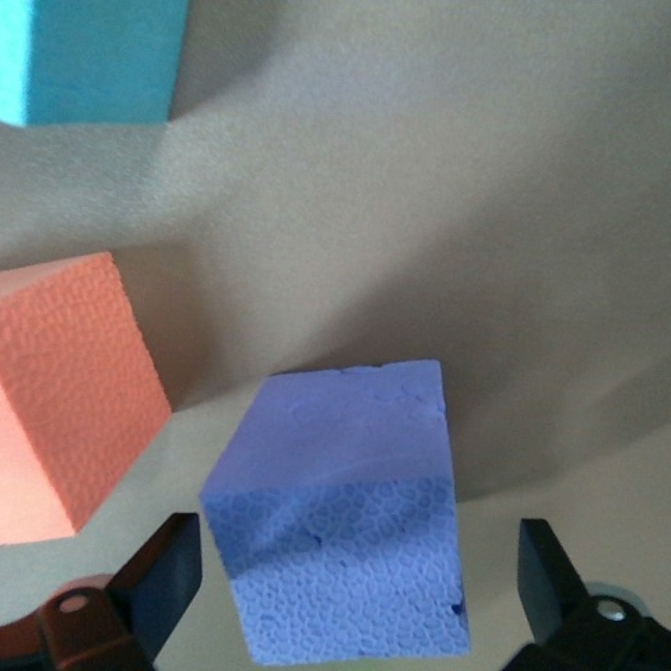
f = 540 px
Sideways, where's the orange block near x=41, y=406 compared to the fingertips (mm)? Roughly is fine.
73 left

Give the straight-line distance between the blue block near x=69, y=56 and the tool tip. Use mm. Roughly is fine. Digits only.
141

